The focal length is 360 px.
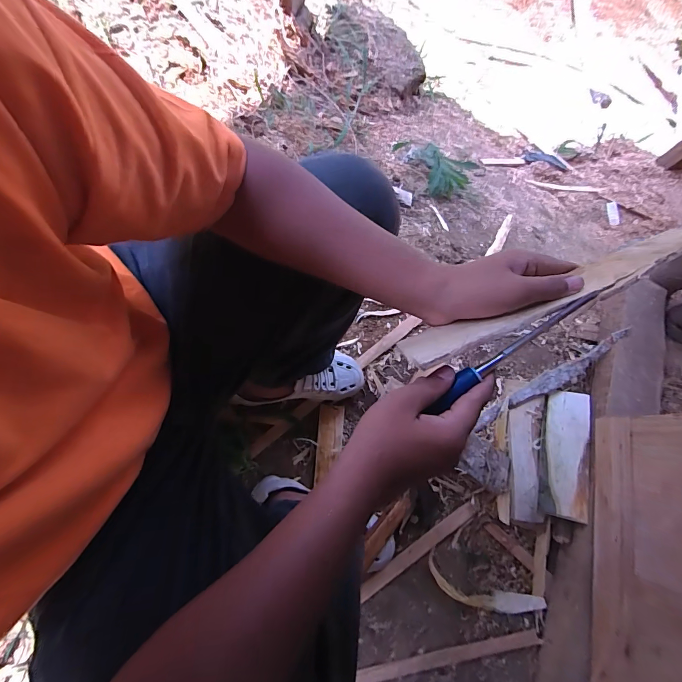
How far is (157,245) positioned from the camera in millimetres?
378

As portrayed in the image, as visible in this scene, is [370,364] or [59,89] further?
[370,364]

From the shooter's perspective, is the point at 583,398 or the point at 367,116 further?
the point at 367,116

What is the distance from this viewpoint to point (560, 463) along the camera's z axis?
751 mm

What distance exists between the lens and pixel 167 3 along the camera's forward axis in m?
0.839

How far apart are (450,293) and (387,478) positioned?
0.166 meters

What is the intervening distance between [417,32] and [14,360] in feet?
6.600

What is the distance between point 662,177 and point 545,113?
56.6cm

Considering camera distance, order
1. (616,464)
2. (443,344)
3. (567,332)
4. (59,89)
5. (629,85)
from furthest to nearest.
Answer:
1. (629,85)
2. (567,332)
3. (616,464)
4. (443,344)
5. (59,89)

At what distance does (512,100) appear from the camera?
5.018 ft

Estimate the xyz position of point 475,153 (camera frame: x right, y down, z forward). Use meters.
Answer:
(0.462, -0.643, 1.230)

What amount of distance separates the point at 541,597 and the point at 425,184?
1.007 meters

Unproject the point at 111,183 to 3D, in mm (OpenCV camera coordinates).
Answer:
(-133, -91, 208)

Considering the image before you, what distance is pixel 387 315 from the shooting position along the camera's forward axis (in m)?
0.843

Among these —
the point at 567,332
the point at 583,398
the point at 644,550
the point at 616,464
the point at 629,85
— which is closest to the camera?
the point at 644,550

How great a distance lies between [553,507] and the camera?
0.714 metres

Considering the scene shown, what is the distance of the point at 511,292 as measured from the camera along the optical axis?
30.7 cm

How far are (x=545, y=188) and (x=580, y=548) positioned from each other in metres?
1.139

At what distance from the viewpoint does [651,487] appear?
613 mm

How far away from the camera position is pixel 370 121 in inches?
42.07

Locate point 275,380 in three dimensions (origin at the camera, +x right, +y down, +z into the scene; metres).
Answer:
(-0.113, 0.068, 0.620)

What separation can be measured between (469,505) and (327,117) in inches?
40.23

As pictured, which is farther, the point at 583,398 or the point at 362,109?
the point at 362,109
